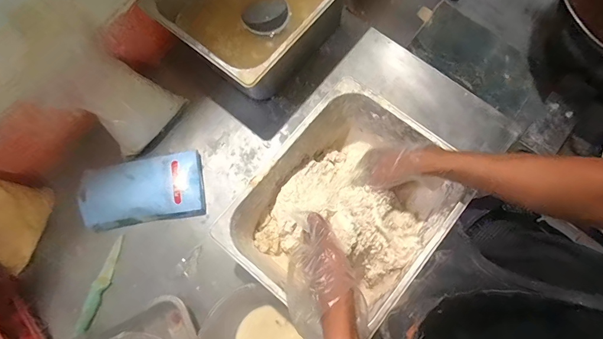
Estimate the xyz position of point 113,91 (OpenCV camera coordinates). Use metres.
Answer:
(-0.315, -0.131, 0.618)

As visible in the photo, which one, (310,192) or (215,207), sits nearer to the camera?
(310,192)

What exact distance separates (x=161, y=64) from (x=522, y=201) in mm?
635

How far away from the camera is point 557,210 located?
0.37 meters

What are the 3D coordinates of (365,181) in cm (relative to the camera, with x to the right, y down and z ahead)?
(9.6, 1.8, 52.8)

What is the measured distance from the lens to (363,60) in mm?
733

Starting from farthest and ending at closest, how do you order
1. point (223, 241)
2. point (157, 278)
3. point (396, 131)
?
point (157, 278), point (396, 131), point (223, 241)

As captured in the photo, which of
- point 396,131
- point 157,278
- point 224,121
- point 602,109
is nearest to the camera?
point 396,131

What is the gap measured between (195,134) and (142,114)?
3.94 inches

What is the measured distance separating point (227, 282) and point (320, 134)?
307 millimetres

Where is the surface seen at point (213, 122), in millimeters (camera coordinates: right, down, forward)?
(-174, -92, 713)

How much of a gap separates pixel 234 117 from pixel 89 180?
0.28 meters

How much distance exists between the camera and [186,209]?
648mm

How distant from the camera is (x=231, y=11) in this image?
68.2 centimetres

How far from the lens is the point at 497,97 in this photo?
889mm

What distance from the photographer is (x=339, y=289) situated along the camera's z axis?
1.244 feet

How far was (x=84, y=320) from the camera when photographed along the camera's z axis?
23.43 inches

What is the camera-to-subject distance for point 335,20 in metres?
0.75

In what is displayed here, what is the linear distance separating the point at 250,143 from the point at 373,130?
24.0cm

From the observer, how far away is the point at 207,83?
70.9 cm

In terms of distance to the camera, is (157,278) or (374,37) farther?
(374,37)

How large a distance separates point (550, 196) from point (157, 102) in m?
0.63

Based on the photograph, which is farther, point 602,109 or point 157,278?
point 602,109
